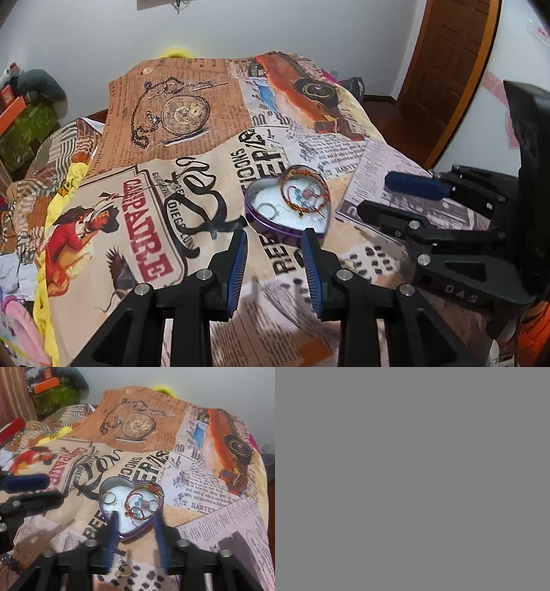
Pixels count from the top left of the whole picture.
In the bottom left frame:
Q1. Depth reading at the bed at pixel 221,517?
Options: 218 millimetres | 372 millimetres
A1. 218 millimetres

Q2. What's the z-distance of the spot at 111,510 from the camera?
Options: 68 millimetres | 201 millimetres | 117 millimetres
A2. 201 millimetres

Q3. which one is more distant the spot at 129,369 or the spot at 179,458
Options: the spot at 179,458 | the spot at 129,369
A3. the spot at 129,369

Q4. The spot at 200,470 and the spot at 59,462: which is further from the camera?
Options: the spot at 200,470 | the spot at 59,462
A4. the spot at 200,470

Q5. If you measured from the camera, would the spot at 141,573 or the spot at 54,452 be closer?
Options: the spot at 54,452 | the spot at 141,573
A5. the spot at 141,573

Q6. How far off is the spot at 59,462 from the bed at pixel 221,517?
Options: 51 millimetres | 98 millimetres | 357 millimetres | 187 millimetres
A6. 357 millimetres

